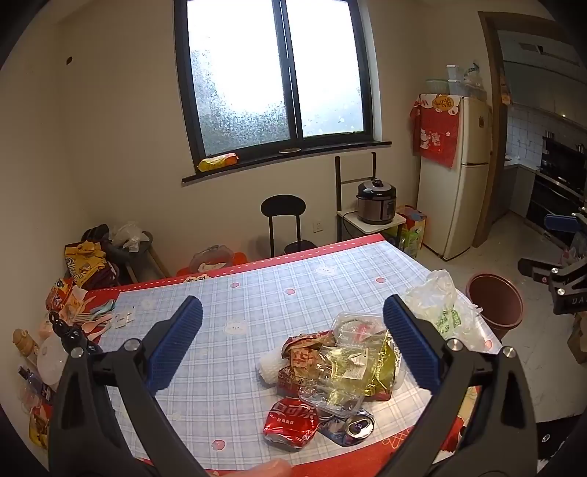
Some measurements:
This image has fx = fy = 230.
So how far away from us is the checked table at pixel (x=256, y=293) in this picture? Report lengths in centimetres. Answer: 65.5 centimetres.
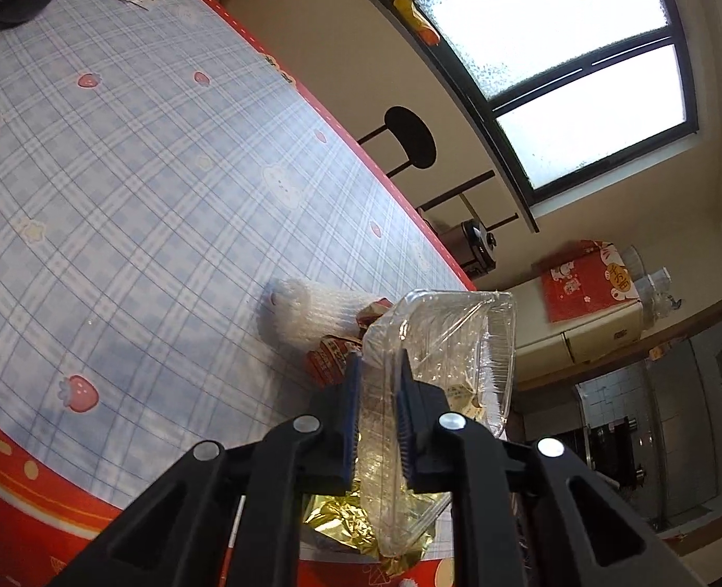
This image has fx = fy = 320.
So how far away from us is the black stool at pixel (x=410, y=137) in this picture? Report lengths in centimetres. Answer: 100.5 centimetres.
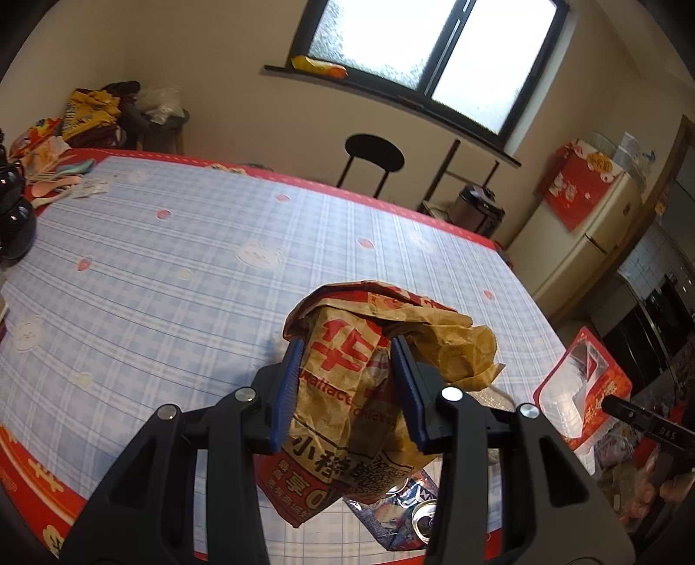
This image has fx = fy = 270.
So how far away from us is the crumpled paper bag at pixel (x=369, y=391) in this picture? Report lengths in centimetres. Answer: 10.1 centimetres.
